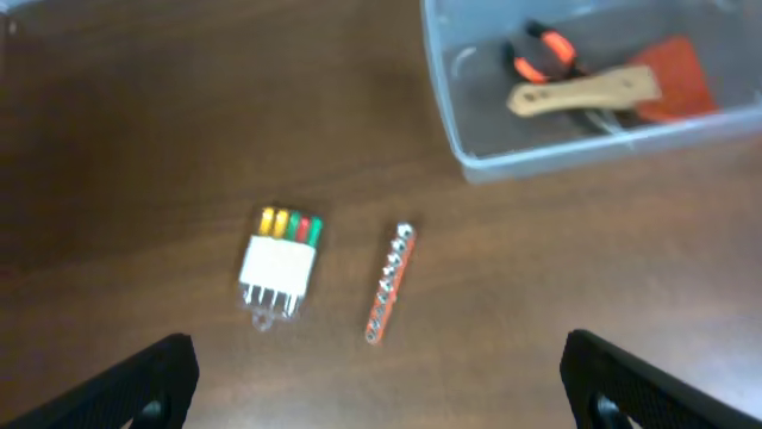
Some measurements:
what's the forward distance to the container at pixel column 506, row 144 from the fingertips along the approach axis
Approx. 31.8 centimeters.

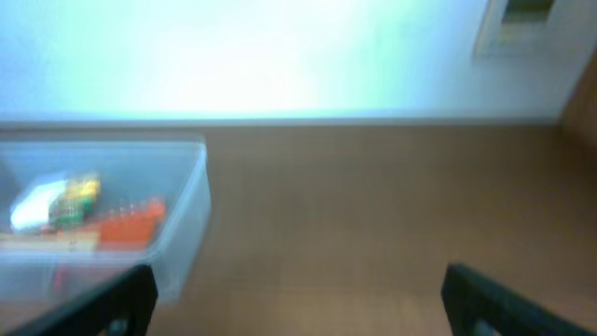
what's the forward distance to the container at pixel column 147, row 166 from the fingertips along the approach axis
Approx. 31.5 centimeters.

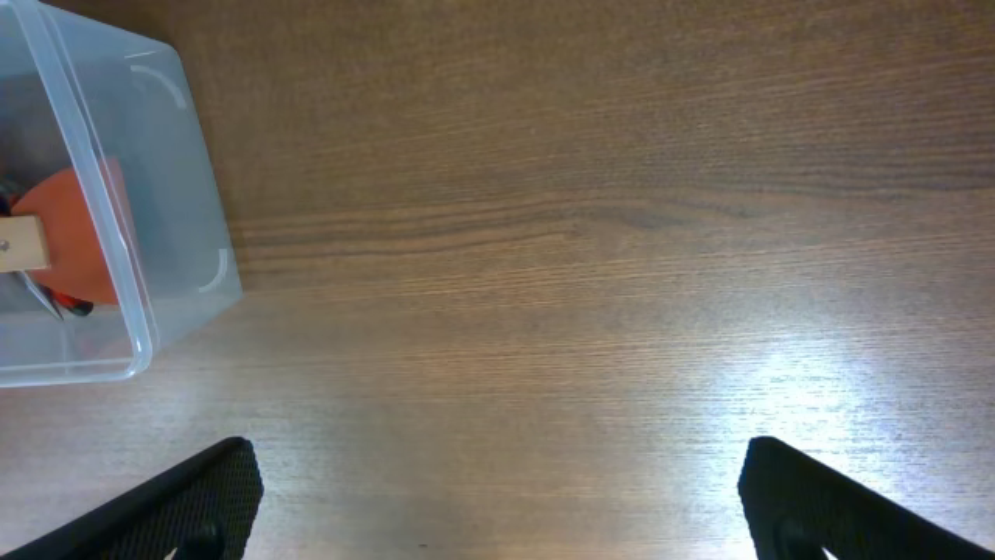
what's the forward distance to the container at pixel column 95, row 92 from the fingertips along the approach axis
Approx. 17.9 centimeters.

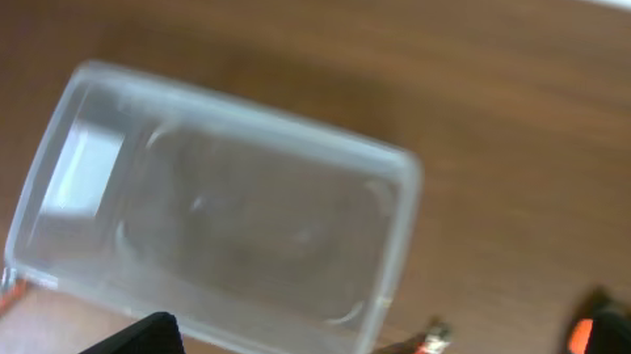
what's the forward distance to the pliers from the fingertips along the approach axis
Approx. 23.7 centimeters.

